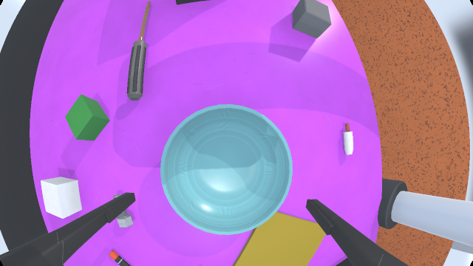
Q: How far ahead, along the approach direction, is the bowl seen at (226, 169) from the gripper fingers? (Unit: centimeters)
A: I'd say 6.8 centimeters.
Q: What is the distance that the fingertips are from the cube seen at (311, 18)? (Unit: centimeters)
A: Distance is 21.7 centimeters.
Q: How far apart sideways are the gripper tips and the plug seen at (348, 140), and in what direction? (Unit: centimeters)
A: Estimate: 14.6 centimeters to the right.
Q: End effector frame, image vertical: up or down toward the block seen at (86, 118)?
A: Up, in the image.
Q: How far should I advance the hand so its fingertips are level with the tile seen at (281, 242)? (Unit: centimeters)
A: Still 6.1 centimeters.
